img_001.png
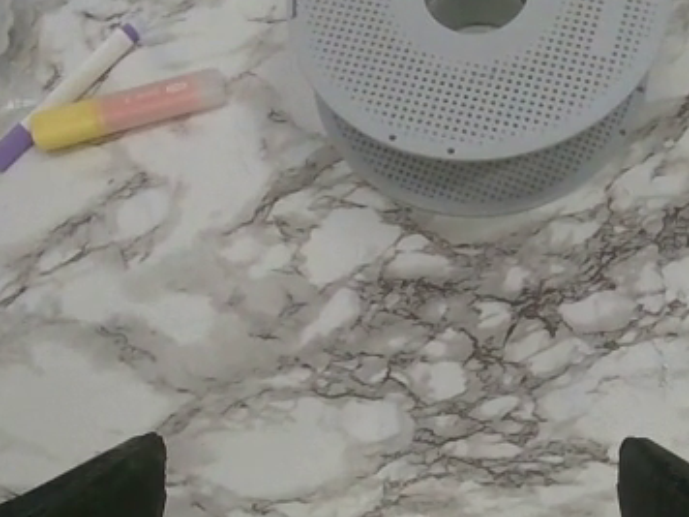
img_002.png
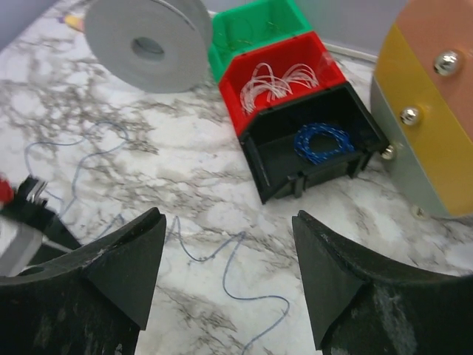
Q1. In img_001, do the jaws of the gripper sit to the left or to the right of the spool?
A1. left

